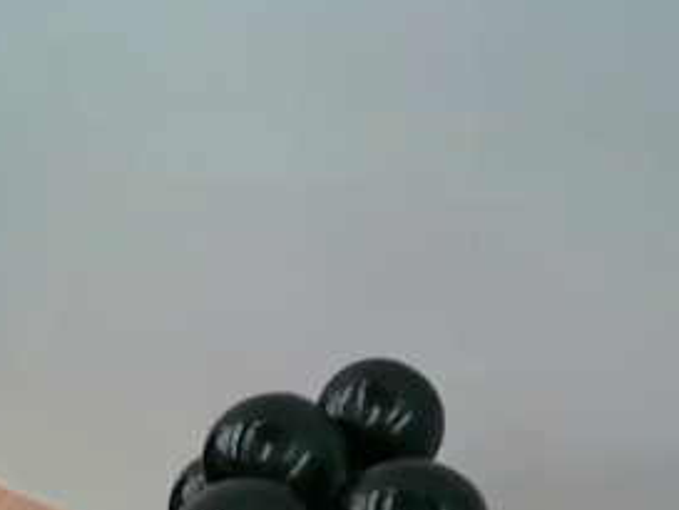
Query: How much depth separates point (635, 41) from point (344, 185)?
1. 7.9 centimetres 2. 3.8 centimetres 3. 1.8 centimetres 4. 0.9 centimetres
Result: 1.
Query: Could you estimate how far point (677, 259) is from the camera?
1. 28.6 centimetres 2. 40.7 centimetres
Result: 1.
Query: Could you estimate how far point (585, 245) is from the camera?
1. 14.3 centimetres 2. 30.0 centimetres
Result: 2.
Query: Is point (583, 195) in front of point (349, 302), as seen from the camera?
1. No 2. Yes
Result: 2.
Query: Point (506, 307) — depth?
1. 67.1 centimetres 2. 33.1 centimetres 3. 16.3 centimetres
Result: 2.
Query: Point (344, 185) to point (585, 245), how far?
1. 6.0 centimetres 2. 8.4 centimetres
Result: 2.
